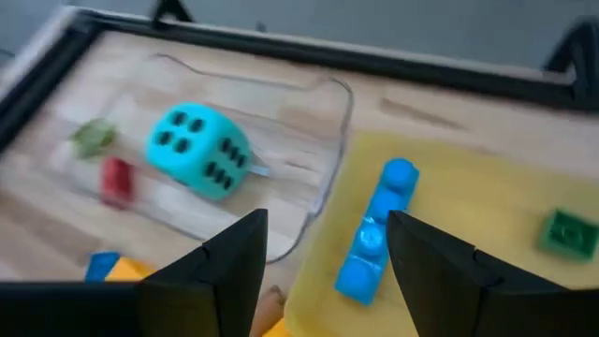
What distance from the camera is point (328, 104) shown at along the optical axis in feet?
1.259

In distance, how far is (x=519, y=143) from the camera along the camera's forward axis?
1.006 ft

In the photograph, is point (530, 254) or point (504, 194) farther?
point (504, 194)

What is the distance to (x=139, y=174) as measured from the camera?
408 millimetres

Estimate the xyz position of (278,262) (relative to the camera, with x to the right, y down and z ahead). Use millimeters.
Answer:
(-22, 95, 313)

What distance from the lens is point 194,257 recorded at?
0.225ft

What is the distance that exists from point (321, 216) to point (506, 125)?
217mm

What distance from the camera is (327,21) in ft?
5.381

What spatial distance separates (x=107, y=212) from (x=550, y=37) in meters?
1.709

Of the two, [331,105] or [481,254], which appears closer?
[481,254]

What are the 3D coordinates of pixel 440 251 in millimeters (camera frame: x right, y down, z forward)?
(34, 20, 73)

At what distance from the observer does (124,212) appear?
15.23 inches

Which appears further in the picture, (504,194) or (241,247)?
(504,194)

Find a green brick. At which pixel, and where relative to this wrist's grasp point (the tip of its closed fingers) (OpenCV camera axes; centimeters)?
(568, 229), offset (21.0, 3.0, 13.9)

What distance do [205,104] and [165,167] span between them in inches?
6.56

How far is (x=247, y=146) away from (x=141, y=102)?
0.235 meters

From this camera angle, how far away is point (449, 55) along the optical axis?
4.492ft

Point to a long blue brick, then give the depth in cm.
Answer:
(375,233), 24.7 cm

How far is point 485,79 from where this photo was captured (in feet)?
1.098
